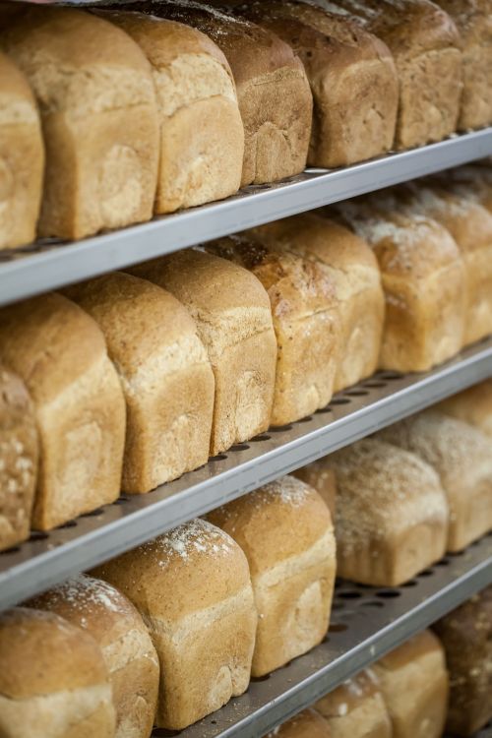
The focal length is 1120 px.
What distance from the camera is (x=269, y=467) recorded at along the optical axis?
6.98 ft

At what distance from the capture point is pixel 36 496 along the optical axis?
1798mm

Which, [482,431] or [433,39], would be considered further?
[482,431]

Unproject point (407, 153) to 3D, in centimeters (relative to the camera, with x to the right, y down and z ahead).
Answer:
(34, -46, 238)

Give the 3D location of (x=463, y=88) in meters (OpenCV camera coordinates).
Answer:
(0.52, -0.67, 2.68)

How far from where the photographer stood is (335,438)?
7.55 feet

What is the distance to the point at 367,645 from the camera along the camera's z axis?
8.13 ft

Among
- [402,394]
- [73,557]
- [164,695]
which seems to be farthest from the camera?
[402,394]

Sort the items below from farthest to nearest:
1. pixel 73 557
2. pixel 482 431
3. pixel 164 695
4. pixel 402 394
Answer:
1. pixel 482 431
2. pixel 402 394
3. pixel 164 695
4. pixel 73 557

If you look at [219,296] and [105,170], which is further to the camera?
[219,296]

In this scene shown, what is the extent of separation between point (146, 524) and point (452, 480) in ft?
4.07

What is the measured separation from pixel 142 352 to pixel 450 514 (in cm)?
126

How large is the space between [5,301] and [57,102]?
364mm

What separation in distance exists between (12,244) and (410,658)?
5.23 feet

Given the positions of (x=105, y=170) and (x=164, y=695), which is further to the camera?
(x=164, y=695)

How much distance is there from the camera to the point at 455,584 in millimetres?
2738

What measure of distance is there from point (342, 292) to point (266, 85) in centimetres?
53

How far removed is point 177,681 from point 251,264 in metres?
0.85

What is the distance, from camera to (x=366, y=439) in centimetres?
288

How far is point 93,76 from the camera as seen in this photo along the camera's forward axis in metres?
1.72

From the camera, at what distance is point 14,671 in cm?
175

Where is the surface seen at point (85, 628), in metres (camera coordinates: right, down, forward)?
(-0.27, 0.44, 1.91)

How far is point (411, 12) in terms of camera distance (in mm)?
2557
